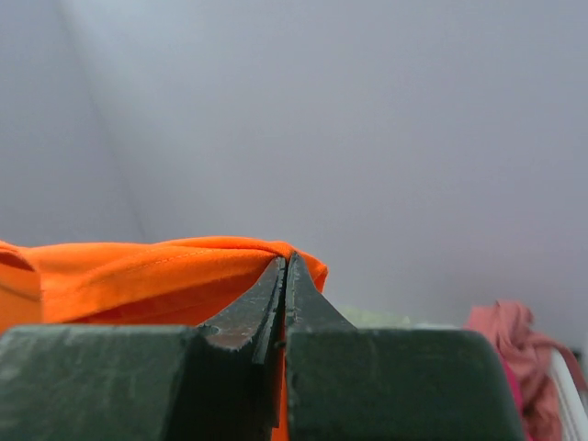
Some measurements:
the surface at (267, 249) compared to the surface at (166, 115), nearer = the surface at (267, 249)
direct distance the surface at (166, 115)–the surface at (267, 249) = 85.0 cm
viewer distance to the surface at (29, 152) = 81.3 cm
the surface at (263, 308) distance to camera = 8.9 cm
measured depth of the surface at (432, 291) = 82.7 cm
